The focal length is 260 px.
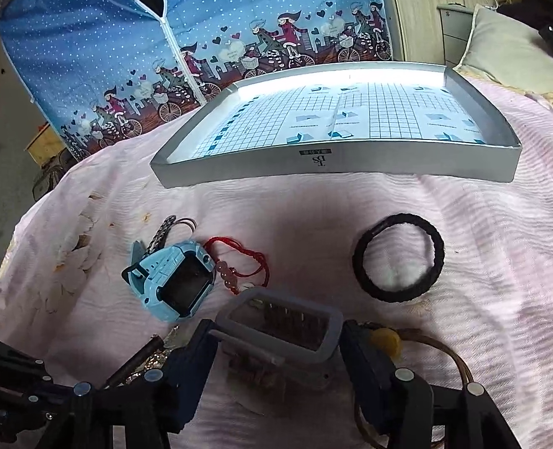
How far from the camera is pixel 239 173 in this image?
222mm

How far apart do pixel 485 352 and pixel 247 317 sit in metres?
0.12

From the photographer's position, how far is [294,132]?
26.3 cm

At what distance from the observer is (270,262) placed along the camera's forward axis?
0.546 feet

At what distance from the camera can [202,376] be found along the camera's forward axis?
0.08 m

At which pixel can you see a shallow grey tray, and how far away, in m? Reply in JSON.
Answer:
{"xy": [337, 163], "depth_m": 0.186}

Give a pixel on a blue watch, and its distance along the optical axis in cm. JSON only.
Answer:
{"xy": [174, 278], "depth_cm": 15.1}

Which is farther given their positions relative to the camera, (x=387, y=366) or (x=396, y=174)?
(x=396, y=174)

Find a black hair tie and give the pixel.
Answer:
[400, 257]

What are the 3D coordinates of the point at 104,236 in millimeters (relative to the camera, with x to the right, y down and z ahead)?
(-198, 8, 250)

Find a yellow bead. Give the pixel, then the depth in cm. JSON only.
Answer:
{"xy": [385, 341], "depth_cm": 9.8}

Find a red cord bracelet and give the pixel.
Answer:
(241, 265)

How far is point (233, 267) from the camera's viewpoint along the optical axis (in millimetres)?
174

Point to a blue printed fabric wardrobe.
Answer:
[157,52]

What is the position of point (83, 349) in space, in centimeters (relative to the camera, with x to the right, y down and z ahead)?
(-16.6, 9.9, 15.3)

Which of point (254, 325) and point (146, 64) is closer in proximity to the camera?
point (254, 325)

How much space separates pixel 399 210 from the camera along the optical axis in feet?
0.53

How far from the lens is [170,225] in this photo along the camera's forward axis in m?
0.24

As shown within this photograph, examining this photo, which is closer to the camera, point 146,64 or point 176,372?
point 176,372

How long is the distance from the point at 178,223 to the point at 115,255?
79mm

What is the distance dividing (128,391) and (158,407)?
12 mm

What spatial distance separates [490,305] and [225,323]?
5.56 inches

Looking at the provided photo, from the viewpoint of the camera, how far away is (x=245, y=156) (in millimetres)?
204
